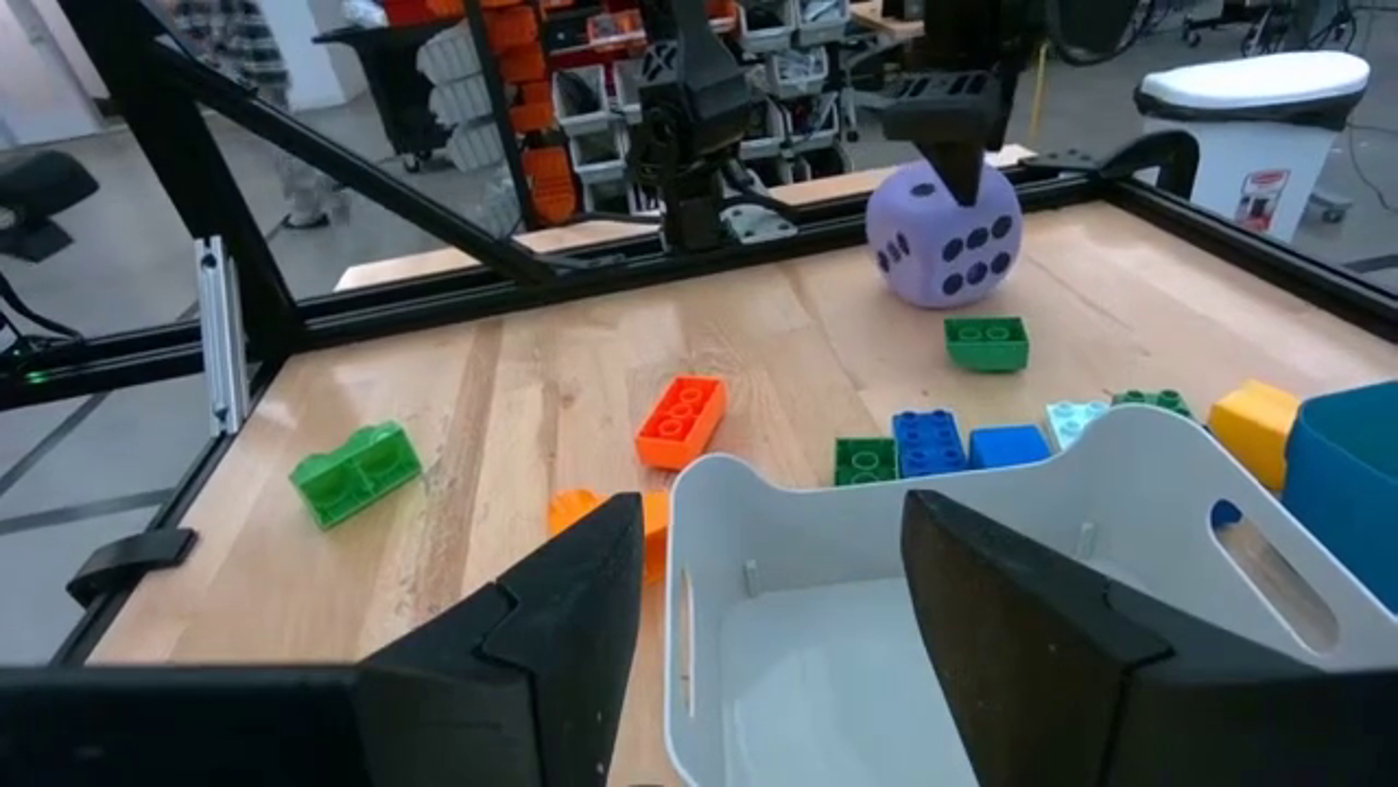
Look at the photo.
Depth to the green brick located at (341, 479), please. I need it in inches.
15.6
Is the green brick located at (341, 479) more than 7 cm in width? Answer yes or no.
no
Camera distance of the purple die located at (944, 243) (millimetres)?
453
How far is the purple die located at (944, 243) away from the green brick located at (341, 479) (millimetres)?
391
